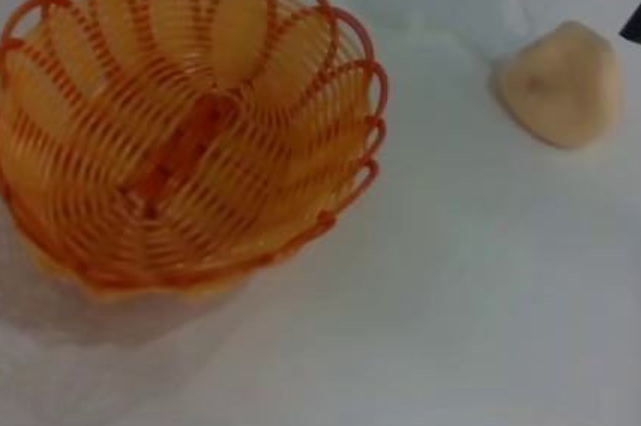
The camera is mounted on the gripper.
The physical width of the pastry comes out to 55 mm.
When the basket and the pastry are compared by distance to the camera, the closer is the basket.
